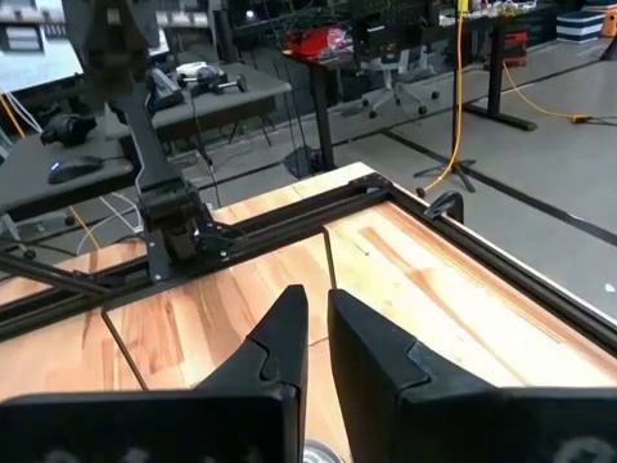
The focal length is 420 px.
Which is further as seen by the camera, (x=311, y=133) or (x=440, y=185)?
(x=311, y=133)

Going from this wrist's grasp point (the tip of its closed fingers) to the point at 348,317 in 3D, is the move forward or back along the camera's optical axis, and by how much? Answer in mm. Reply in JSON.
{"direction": "back", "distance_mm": 24}

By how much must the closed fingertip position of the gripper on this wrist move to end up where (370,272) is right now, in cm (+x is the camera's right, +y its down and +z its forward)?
(8.3, 3.9, 49.0)

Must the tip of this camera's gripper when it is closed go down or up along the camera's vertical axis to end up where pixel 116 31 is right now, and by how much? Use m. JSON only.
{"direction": "up", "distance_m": 0.182}

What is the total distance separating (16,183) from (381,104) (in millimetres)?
3068

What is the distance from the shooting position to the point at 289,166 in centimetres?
303.4

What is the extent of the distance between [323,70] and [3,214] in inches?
76.94

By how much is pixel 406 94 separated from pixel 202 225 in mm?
3299

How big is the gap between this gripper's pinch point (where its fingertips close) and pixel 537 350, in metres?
0.427

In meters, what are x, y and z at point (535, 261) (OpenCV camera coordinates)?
(0.975, 0.130, 1.839)

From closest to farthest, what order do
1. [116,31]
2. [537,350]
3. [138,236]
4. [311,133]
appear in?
[116,31] < [537,350] < [138,236] < [311,133]

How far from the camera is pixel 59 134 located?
3.797ft

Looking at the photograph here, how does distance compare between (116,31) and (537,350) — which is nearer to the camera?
(116,31)

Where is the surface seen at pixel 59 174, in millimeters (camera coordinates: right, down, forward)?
(-580, -133, 935)

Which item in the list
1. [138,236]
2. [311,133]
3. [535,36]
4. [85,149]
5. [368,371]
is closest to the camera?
[368,371]

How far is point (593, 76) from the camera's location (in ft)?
12.093

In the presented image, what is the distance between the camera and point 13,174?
3.424ft

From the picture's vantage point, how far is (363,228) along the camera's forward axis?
694 millimetres

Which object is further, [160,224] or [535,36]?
[535,36]

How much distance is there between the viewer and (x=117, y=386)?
1.608ft

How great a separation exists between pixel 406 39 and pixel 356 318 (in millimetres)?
2501

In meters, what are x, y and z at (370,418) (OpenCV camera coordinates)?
(0.011, 0.032, 0.072)

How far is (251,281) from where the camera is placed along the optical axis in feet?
2.052

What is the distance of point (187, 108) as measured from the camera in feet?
3.252

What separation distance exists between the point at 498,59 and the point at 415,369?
3485 mm

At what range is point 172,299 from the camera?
0.618 m

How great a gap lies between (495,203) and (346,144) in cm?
136.3
